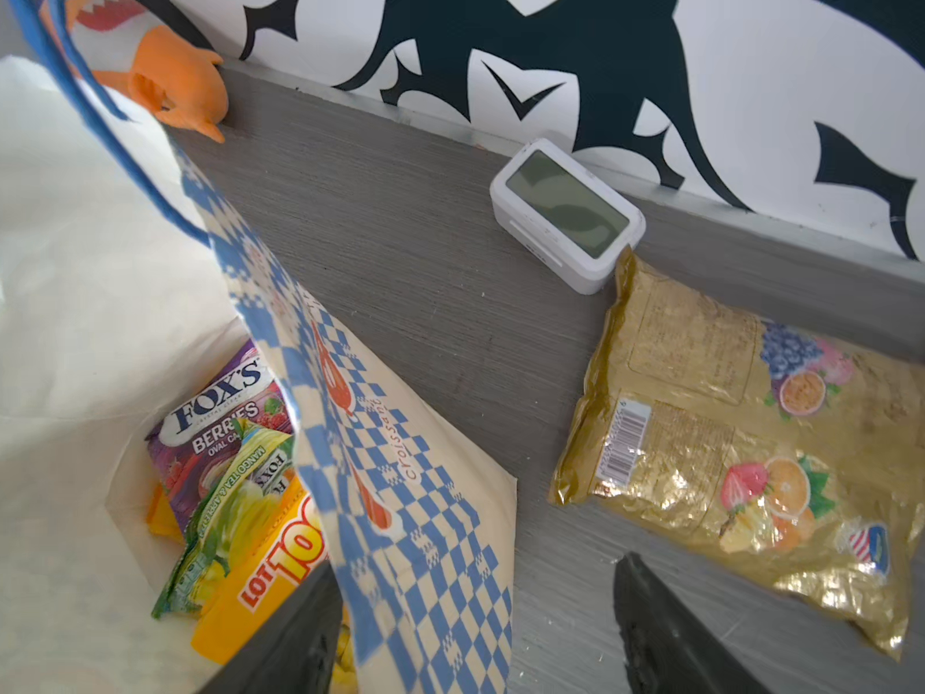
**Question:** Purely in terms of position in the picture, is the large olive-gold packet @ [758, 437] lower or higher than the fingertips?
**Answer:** higher

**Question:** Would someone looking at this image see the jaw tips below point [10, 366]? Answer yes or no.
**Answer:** yes

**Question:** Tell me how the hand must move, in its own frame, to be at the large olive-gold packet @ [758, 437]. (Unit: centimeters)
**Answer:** right: 20.0 centimeters, down: 8.6 centimeters, forward: 15.4 centimeters

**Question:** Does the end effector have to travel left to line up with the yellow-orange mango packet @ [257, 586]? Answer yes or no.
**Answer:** yes

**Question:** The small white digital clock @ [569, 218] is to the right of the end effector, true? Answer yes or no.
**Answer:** yes

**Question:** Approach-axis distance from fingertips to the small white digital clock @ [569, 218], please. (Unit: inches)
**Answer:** 11.6 inches

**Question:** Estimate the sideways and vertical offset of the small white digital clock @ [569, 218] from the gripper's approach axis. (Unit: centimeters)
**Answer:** right: 8.4 centimeters, up: 3.1 centimeters

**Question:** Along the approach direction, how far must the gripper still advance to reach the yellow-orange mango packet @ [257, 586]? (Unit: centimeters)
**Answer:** 6.8 centimeters

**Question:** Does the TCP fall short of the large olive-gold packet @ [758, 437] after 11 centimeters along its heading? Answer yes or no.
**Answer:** yes

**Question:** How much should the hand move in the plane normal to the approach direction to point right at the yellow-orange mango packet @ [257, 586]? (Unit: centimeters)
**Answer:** left: 11.3 centimeters, down: 10.6 centimeters

